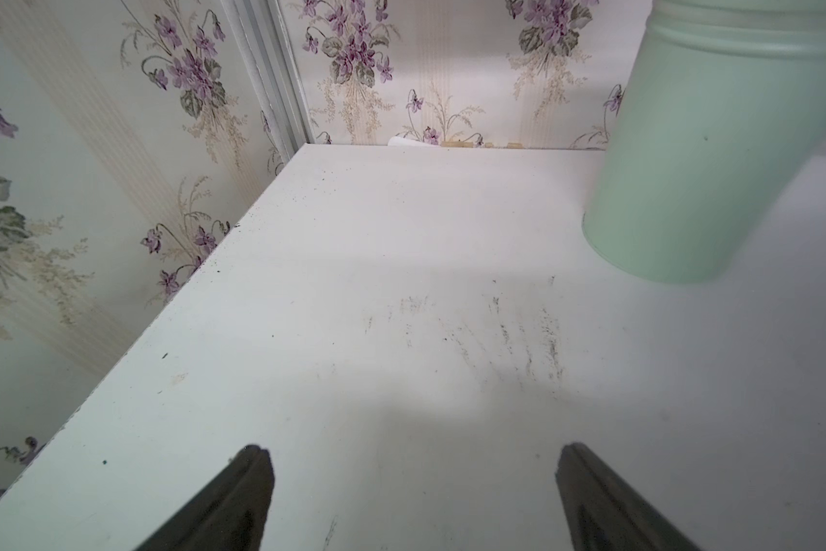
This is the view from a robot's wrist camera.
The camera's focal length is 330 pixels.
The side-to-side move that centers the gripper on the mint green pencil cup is 15.1 cm to the right.
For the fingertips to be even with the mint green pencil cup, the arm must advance 10.6 cm.
